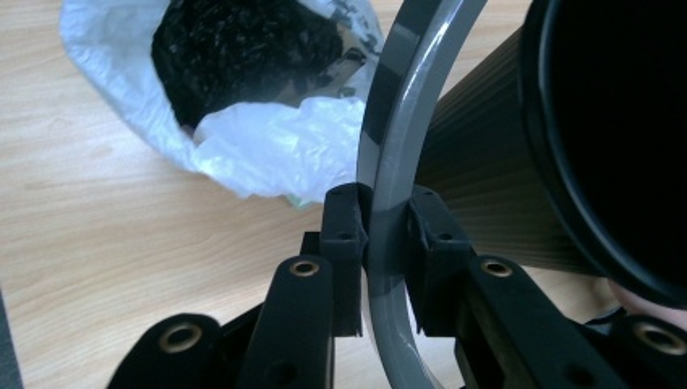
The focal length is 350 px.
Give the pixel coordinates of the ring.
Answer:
(386,170)

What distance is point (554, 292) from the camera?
1.657 ft

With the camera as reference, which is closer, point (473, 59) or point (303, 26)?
point (303, 26)

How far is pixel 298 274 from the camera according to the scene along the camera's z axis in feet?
0.233

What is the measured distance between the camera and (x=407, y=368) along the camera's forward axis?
0.097 meters

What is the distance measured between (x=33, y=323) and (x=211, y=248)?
170mm

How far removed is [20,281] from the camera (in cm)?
33.1

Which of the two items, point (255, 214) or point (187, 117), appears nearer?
point (187, 117)

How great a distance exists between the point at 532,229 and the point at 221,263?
30.4cm

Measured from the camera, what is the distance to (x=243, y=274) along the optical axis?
0.389 metres

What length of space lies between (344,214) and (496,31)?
22.44 inches

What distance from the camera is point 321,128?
0.271 metres

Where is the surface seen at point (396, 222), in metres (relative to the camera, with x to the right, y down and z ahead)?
(0.014, 0.007, 0.092)

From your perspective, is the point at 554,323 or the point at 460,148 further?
the point at 460,148

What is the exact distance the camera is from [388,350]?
96 millimetres

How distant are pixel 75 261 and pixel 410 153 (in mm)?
391

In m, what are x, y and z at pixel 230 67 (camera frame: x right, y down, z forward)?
(-0.113, -0.128, 0.350)

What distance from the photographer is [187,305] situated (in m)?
0.369
